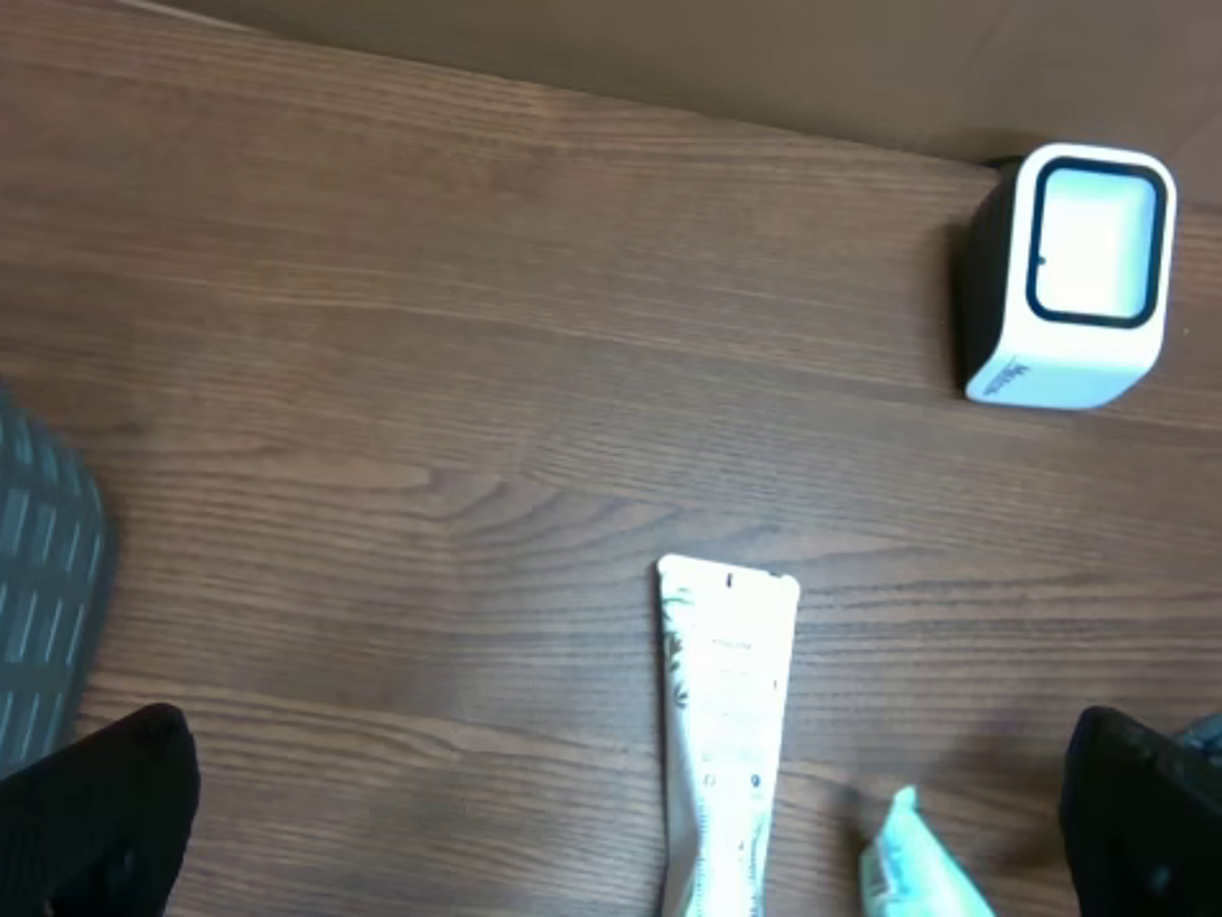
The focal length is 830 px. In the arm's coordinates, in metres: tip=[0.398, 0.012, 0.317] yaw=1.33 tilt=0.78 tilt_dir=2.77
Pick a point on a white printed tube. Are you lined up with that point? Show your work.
White printed tube: pixel (724, 602)
Where the gripper would land, going straight down: (530, 734)
Error right in the picture ≈ 0.095 m
Error up in the picture ≈ 0.063 m
Picture right, in the arm's axes = (cos(yaw), sin(yaw)) = (cos(1.33), sin(1.33)) = (0.238, 0.971)
Picture up, in the arm's axes = (-sin(yaw), cos(yaw)) = (-0.971, 0.238)
Move = error right · picture right + error up · picture up = 0.095 · (0.238, 0.971) + 0.063 · (-0.971, 0.238) = (-0.039, 0.107) m
New position = tip + move = (0.398, 0.012) + (-0.039, 0.107) = (0.359, 0.119) m
Length of the move = √((-0.039)² + 0.107²) = 0.114 m
Lined up (within 0.02 m)? 0.114 ≥ 0.02, so no
